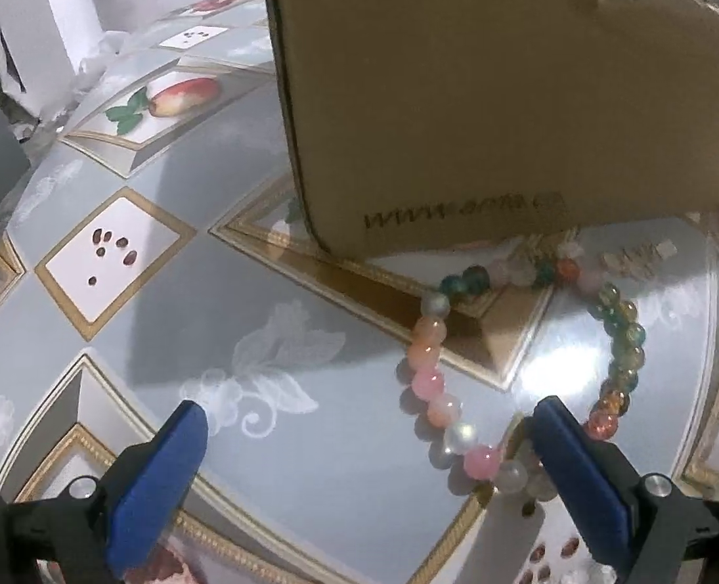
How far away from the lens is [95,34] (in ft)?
4.360

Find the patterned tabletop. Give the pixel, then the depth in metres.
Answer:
(156, 349), 0.133 metres

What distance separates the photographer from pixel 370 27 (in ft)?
0.255

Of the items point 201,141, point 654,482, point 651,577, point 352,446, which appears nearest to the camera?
point 651,577

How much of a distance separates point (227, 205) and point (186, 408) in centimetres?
10.1

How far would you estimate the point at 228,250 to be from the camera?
0.517 ft

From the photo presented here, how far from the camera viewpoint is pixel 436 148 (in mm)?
111

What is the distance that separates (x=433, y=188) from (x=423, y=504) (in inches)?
3.80

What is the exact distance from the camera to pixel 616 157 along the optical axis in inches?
4.79

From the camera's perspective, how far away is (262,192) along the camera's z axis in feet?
0.578

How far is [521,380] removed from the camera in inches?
4.78

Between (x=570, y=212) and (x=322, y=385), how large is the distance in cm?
11.7

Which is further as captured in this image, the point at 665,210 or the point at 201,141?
the point at 201,141

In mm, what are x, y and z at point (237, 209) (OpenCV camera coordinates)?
(-54, -36, 171)

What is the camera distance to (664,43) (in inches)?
3.12

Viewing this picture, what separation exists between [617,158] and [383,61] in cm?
9.8

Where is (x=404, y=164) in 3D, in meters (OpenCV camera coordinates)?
(0.013, -0.038, 0.115)

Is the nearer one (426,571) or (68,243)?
(426,571)

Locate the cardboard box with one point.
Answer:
[498, 73]
